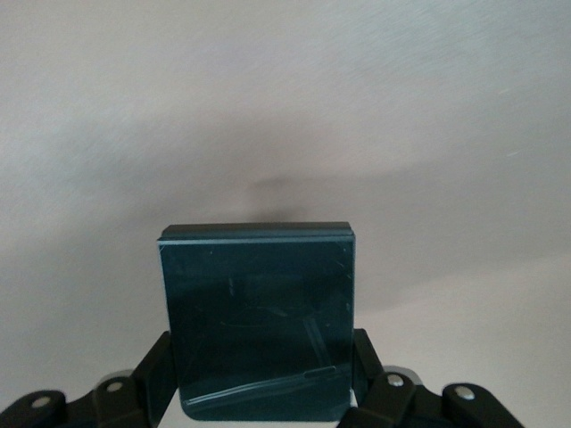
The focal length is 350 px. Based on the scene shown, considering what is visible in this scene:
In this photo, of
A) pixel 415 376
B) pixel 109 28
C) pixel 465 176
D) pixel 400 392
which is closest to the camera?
pixel 400 392

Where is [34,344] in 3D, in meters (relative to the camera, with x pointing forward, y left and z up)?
(0.208, 0.154, -0.079)

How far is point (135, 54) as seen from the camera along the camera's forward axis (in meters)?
0.158

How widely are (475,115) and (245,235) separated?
13.0 cm

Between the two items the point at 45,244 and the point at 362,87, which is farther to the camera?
the point at 45,244

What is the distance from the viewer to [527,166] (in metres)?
0.177

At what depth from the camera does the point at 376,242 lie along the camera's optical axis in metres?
0.190

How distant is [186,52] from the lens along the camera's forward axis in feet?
0.519

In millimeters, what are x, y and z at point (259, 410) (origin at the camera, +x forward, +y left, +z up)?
(136, 11, -77)

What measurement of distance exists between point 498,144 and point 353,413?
0.496 feet

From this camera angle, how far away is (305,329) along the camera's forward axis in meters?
0.127

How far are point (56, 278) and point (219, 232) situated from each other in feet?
0.440

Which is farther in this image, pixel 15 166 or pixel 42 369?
pixel 42 369

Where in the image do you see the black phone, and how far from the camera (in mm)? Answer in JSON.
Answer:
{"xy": [260, 312], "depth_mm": 125}

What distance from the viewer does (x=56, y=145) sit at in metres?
0.171

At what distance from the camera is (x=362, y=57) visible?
16.0 cm

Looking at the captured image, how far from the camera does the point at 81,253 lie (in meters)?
0.190

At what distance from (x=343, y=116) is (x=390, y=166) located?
0.116 feet
